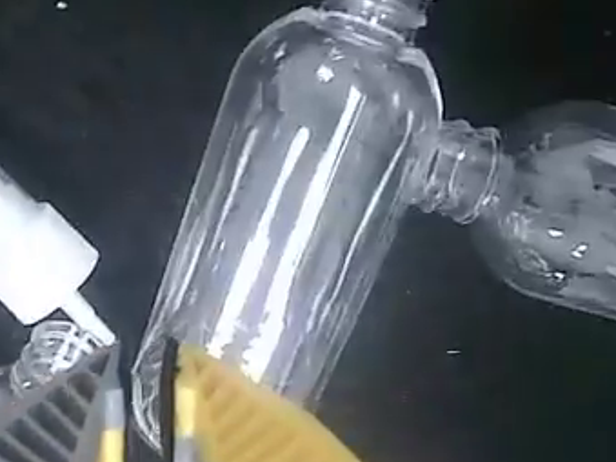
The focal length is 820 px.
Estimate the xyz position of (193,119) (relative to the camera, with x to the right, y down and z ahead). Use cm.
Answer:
(-2.9, -2.8, 20.8)

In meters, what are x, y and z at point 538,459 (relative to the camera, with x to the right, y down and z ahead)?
(0.070, 0.070, 0.256)

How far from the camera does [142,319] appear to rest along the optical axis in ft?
0.75

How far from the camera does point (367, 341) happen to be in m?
0.24

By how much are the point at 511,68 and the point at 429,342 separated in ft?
0.27

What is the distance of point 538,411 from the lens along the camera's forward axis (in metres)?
0.25

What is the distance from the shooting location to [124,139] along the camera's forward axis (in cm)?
21.0

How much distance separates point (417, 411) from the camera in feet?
0.81

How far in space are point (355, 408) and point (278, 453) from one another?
143mm

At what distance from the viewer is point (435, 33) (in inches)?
8.01

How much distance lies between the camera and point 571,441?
0.25 m

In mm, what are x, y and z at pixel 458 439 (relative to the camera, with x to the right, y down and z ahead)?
(46, 63, 252)

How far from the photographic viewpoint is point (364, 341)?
0.793 feet

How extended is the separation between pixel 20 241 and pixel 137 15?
0.203 feet

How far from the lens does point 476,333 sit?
0.786ft

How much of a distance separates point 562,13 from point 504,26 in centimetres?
1.3
